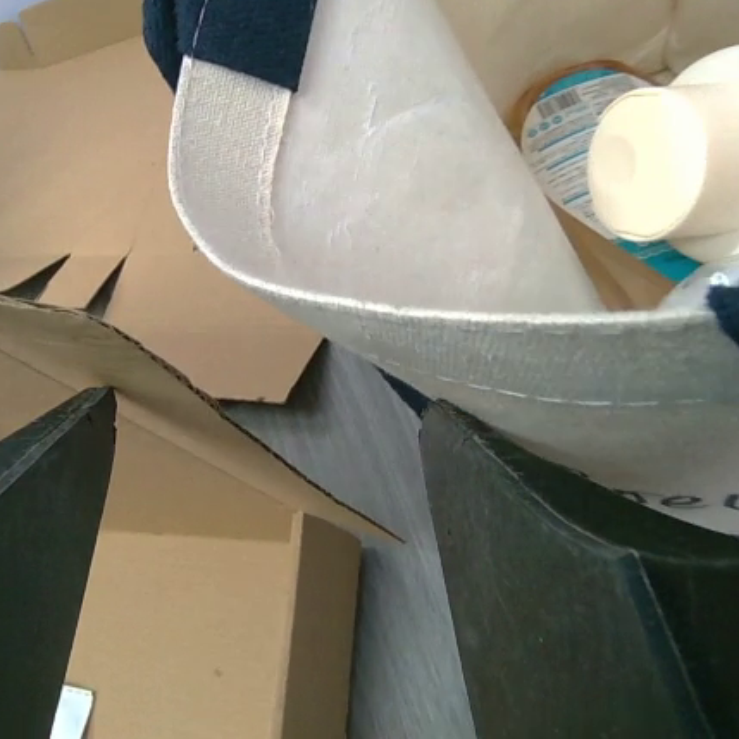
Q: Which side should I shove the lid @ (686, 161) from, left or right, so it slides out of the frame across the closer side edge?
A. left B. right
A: A.
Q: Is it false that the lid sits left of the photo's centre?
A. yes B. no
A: A.
